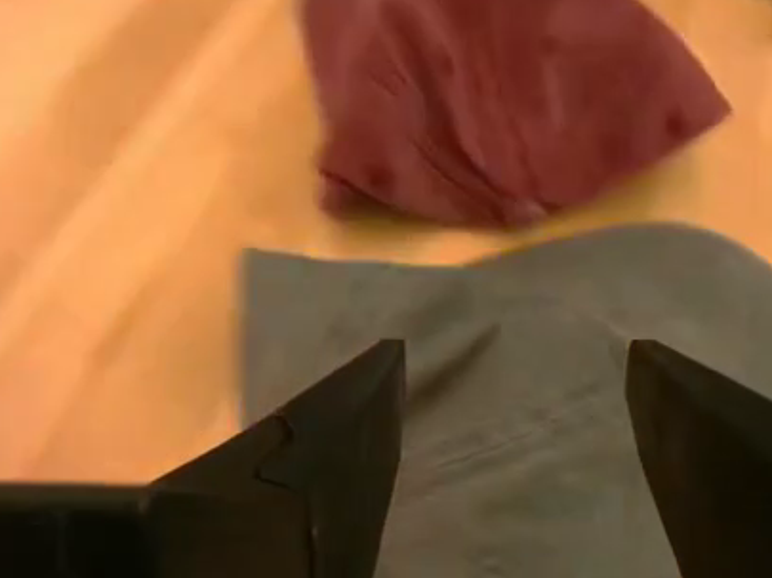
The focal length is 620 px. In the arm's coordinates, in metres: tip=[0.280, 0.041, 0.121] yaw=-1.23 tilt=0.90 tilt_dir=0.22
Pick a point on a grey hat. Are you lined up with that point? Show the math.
Grey hat: pixel (523, 512)
Going straight down, the gripper lands at: (421, 499)
Error right in the image: about 0.036 m
Error up in the image: about -0.003 m
Image right, in the arm's axes = (cos(yaw), sin(yaw)) = (cos(-1.23), sin(-1.23)) = (0.334, -0.942)
Image up, in the arm's axes = (-sin(yaw), cos(yaw)) = (0.942, 0.334)
Move = error right * image right + error up * image up = 0.036 * (0.334, -0.942) + (-0.003) * (0.942, 0.334) = (0.009, -0.035) m
New position = tip + move = (0.280, 0.041) + (0.009, -0.035) = (0.289, 0.006) m
Length of the move = sqrt(0.009^2 + (-0.035)^2) = 0.036 m
Lined up (within 0.02 m)? 0.036 >= 0.02, so no
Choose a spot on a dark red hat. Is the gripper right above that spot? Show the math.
Dark red hat: pixel (509, 84)
Going straight down, the gripper lands at: (421, 499)
Error right in the image: about 0.029 m
Error up in the image: about 0.159 m
Image right, in the arm's axes = (cos(yaw), sin(yaw)) = (cos(-1.23), sin(-1.23)) = (0.334, -0.942)
Image up, in the arm's axes = (-sin(yaw), cos(yaw)) = (0.942, 0.334)
Move = error right * image right + error up * image up = 0.029 * (0.334, -0.942) + 0.159 * (0.942, 0.334) = (0.159, 0.026) m
New position = tip + move = (0.280, 0.041) + (0.159, 0.026) = (0.439, 0.067) m
Length of the move = sqrt(0.159^2 + 0.026^2) = 0.161 m
Lined up (within 0.02 m)? 0.161 >= 0.02, so no
